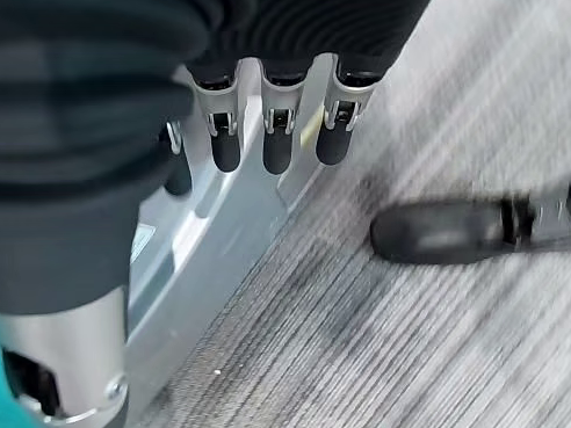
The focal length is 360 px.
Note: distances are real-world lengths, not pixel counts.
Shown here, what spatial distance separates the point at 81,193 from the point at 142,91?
0.057 feet

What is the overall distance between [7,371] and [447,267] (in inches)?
19.82

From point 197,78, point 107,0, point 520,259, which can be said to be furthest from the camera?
point 520,259

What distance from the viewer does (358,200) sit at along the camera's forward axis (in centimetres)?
50.6

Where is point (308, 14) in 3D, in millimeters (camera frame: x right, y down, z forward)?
(4, -42, 83)

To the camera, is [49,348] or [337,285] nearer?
[49,348]

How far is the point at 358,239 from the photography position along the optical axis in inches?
19.69

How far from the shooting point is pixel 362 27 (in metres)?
0.090

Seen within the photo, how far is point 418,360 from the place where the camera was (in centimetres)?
47.6

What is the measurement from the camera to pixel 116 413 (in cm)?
7.5

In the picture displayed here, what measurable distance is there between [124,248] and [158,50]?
0.035 meters

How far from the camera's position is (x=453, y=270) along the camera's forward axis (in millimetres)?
492

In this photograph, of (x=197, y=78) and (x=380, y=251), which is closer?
(x=197, y=78)

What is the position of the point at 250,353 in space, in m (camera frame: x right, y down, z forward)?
(-0.048, 0.189, 0.477)

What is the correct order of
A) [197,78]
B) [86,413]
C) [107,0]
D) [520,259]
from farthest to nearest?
[520,259]
[197,78]
[86,413]
[107,0]

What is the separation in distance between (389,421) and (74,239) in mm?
517

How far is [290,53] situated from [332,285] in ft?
1.392

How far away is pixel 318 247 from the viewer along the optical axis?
1.632 feet

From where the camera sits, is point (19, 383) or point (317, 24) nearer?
point (19, 383)

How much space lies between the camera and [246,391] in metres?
0.473

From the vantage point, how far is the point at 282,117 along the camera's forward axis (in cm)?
16.6

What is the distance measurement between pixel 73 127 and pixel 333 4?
59 millimetres

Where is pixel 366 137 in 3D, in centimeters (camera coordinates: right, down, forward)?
(10.4, -10.0, 51.5)
